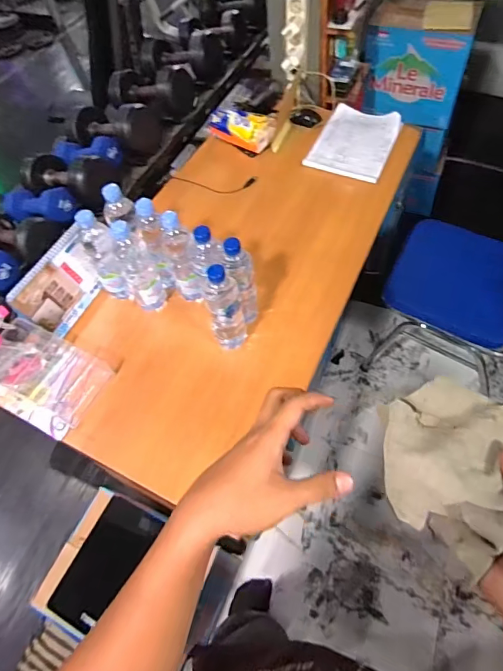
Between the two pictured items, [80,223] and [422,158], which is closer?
[80,223]

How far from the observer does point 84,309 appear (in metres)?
1.04

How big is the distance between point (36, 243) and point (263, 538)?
3.757 ft

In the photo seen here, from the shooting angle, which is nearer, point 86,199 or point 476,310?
point 86,199

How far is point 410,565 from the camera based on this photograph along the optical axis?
1.44 m

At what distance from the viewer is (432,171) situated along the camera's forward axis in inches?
76.91

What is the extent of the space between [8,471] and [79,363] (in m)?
1.11

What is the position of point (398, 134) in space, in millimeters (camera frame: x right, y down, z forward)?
(457, -626, 1277)

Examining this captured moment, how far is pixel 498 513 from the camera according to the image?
0.36m

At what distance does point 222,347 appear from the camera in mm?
946

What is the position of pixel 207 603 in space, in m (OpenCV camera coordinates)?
(-0.128, 0.776, 1.401)

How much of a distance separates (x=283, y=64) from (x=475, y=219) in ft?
5.34

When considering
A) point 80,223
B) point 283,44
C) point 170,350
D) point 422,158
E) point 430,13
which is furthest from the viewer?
point 422,158

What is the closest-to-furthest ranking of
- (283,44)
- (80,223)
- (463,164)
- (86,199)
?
(80,223) → (86,199) → (283,44) → (463,164)

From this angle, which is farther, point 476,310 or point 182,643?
point 476,310

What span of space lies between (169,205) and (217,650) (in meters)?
0.97

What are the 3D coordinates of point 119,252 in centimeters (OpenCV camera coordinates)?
(-26.2, -16.8, 86.1)

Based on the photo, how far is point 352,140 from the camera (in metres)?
1.30

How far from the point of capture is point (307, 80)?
54.91 inches

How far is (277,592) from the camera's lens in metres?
1.43

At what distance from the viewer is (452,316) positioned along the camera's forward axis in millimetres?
1336

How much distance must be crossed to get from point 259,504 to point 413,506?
0.425ft

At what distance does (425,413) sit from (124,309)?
78.9 centimetres
